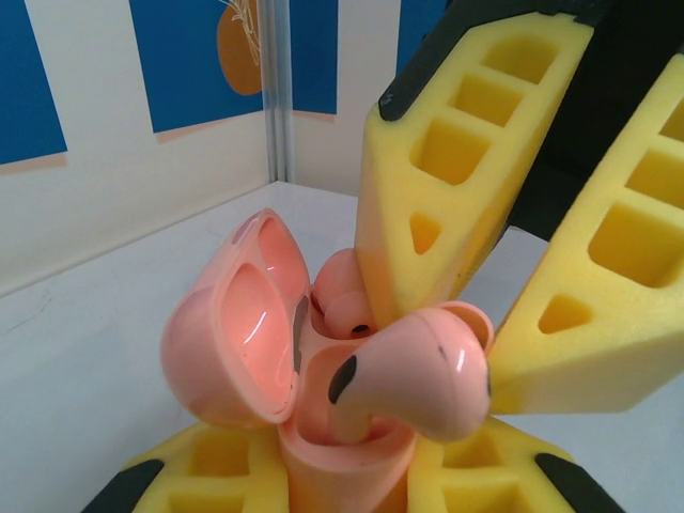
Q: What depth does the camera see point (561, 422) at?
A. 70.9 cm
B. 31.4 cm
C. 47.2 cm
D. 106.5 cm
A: B.
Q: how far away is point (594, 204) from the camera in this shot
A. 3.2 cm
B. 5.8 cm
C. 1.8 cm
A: B.
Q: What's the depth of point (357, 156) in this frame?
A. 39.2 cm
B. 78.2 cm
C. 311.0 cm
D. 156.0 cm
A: B.
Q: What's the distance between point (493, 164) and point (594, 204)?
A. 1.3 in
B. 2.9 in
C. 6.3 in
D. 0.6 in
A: D.
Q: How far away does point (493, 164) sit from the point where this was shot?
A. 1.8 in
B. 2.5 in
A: B.
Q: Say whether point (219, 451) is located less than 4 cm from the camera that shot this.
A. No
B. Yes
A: A.
